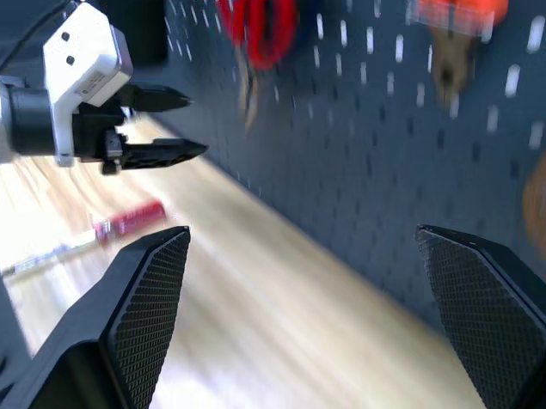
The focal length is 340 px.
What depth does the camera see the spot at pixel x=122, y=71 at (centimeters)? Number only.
22.2

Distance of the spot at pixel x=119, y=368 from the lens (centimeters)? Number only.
6.1

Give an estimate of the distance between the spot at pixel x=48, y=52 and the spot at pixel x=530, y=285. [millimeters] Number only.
283

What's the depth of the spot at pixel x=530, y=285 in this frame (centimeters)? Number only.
6.7

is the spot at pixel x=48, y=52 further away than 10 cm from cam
Yes

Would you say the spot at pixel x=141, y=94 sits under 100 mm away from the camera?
No

